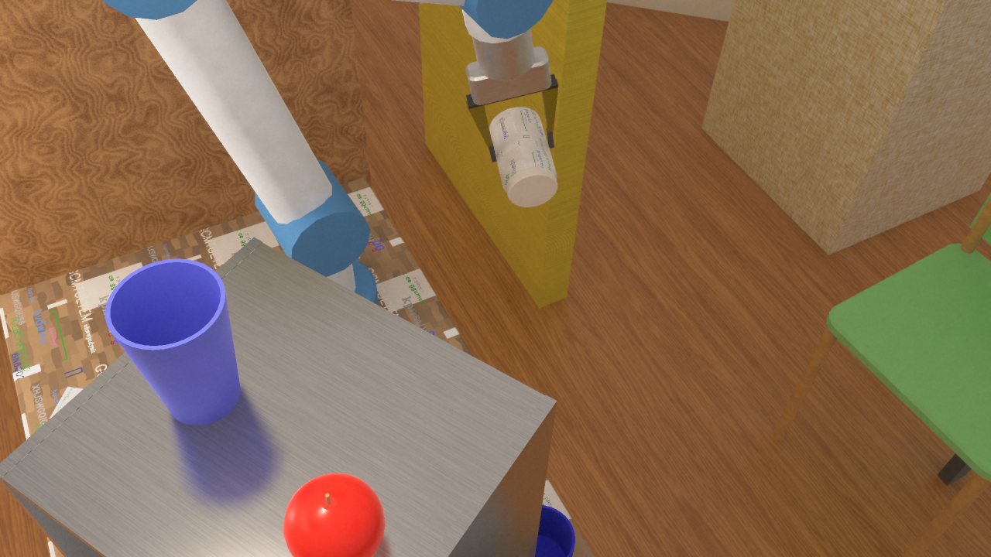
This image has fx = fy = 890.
Operator: I'd like to know which is nearer the camera: the cup at 173,316 or the jar at 523,157. Use a full sentence.
Robot: Of the cup at 173,316 and the jar at 523,157, the one in front from the camera's view is the cup.
Operator: Check which is bigger: the jar at 523,157 or the cup at 173,316. Use a full sentence.
Robot: Between the jar at 523,157 and the cup at 173,316, the one that would be longer end to end is the jar.
Operator: How wide do my fingers need to spread to hold the jar at 523,157? Use a full sentence.
Robot: A gripper closing on the jar at 523,157 needs an opening of about 7.4 centimeters.
Operator: Could you tell me the width of the cup at 173,316? Use a full sentence.
Robot: The true width of the cup at 173,316 is 6.8 centimeters.
Operator: Tell me the distance between the jar at 523,157 and the cup at 173,316. Use a full sentence.
Robot: The jar at 523,157 and the cup at 173,316 sit about 68.6 centimeters from each other.
